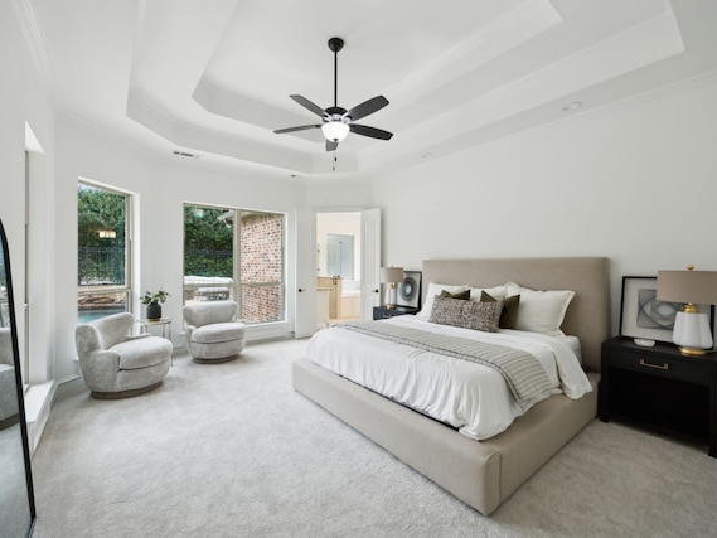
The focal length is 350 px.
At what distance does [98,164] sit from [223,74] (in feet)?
5.93

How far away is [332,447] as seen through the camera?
2.51 m

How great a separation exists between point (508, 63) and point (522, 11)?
50cm

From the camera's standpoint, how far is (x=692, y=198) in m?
2.92

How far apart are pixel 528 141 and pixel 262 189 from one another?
12.9ft

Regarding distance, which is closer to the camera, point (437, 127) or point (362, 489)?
point (362, 489)

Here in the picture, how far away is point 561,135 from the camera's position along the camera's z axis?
12.1ft

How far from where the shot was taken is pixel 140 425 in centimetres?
278

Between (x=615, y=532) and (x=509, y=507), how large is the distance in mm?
480

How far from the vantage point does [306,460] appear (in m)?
2.34

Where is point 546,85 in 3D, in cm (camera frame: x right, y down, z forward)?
(171, -167, 320)

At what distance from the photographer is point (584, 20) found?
257 centimetres

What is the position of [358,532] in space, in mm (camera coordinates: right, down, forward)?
(-2, 1323, 1735)

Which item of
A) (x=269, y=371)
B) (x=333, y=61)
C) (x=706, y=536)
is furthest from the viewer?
(x=269, y=371)

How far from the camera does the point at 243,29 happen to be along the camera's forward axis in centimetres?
278

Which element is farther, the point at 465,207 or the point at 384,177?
the point at 384,177

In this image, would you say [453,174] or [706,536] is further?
[453,174]

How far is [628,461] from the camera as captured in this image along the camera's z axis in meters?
2.38

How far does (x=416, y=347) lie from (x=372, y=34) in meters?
2.57

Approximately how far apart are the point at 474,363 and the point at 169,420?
8.26 ft

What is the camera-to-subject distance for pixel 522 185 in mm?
4004

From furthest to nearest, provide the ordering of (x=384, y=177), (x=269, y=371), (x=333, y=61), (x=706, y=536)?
(x=384, y=177) > (x=269, y=371) > (x=333, y=61) > (x=706, y=536)

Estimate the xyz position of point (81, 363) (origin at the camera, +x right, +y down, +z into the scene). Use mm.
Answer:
(-2623, 895, 3194)
